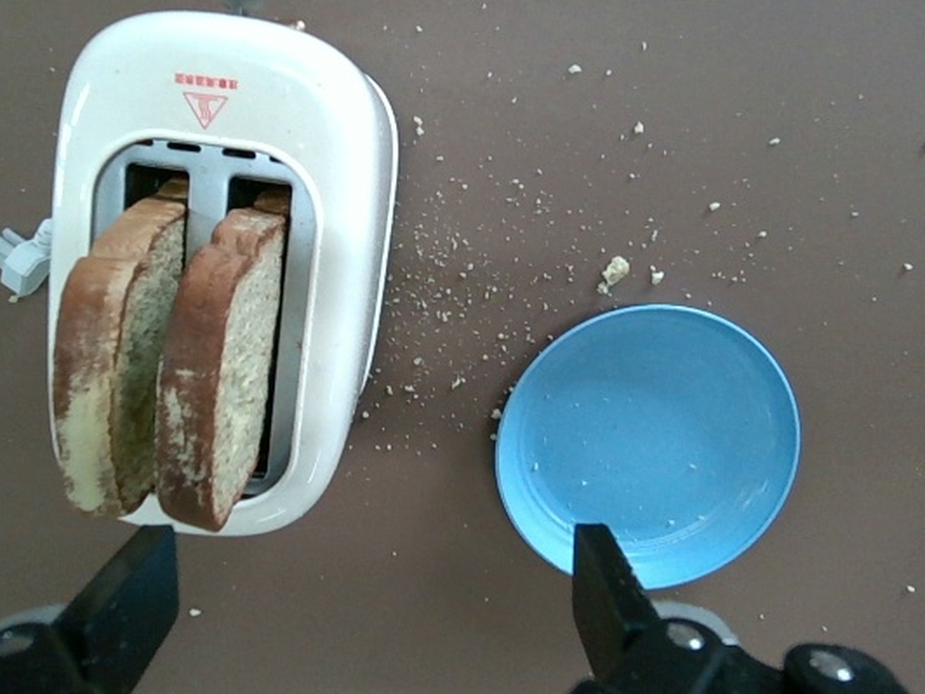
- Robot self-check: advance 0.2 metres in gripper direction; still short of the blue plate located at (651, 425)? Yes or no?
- yes
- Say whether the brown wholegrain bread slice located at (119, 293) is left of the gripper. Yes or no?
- yes
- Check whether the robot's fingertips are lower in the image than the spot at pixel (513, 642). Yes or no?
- no
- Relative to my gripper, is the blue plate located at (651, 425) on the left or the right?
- right
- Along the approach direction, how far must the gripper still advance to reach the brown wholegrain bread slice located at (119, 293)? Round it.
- around 5 centimetres
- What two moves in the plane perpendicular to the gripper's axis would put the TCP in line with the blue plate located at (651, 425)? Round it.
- 16 centimetres to the right / 6 centimetres down
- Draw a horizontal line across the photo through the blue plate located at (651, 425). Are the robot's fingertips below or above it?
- below
